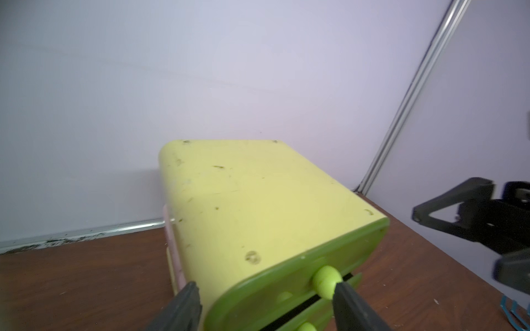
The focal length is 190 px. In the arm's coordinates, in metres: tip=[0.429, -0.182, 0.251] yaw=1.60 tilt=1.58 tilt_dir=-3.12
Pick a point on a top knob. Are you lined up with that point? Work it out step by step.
Top knob: at (327, 281)
Where the gripper would land if it went straight down: (262, 294)
Gap right in the image ≈ 0.056 m
Gap up in the image ≈ 0.032 m
Image right, in the arm's axes = (cos(yaw), sin(yaw)) = (cos(1.60), sin(1.60)) = (-0.029, 1.000)
Image up, in the arm's axes = (-sin(yaw), cos(yaw)) = (-1.000, -0.029)
Move = gap right · image right + gap up · image up = 0.056 · (-0.029, 1.000) + 0.032 · (-1.000, -0.029) = (-0.034, 0.055) m
Target = tip + move = (0.429, -0.182) + (-0.034, 0.055) = (0.395, -0.127) m
Distance to move = √((-0.034)² + 0.055²) = 0.065 m
Lined up (within 0.02 m)? 0.065 ≥ 0.02, so no
